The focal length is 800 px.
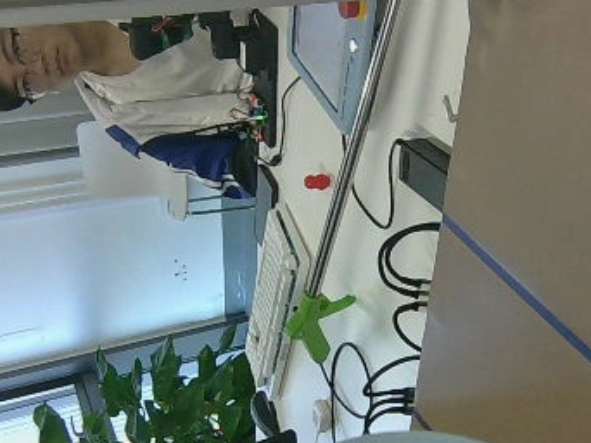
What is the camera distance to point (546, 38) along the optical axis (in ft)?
1.814

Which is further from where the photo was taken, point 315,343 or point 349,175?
point 315,343

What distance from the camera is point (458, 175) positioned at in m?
0.686

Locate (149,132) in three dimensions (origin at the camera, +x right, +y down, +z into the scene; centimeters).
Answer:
(-30.0, -18.2, 169.7)

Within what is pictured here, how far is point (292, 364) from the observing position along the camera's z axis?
143.9 cm

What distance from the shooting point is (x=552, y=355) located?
0.604 metres

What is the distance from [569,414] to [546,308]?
0.272ft

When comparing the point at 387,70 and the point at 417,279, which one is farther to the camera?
the point at 387,70

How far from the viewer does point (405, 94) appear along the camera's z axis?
0.888 meters

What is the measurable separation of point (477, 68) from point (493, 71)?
2.0 centimetres

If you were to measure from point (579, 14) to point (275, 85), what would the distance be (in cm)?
78.1

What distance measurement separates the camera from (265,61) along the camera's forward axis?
4.099 ft

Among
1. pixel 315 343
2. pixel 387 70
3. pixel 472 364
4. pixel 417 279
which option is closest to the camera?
pixel 472 364

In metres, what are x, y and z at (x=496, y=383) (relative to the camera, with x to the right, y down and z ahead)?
(0.175, 0.141, 0.685)

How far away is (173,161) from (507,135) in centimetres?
125.0

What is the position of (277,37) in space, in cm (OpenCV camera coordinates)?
(-2.6, -27.4, 122.7)

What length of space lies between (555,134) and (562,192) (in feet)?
0.136

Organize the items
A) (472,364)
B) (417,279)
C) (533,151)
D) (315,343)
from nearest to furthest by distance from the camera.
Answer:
(533,151)
(472,364)
(417,279)
(315,343)

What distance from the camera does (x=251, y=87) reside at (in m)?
1.344

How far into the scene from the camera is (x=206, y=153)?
177.2cm

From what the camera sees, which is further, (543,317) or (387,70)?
(387,70)

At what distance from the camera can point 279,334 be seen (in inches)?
56.12

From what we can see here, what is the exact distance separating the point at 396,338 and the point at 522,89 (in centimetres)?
50.0
